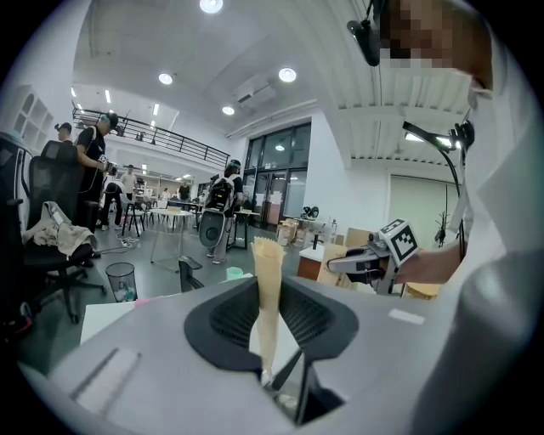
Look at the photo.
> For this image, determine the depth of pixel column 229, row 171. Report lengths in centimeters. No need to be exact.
165 cm
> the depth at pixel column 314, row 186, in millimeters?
3797 mm
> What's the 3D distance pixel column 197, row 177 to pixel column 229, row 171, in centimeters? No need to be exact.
535 cm
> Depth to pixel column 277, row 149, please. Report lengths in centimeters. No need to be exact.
526 cm
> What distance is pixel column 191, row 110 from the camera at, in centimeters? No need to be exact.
433 cm
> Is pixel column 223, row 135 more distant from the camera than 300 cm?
yes
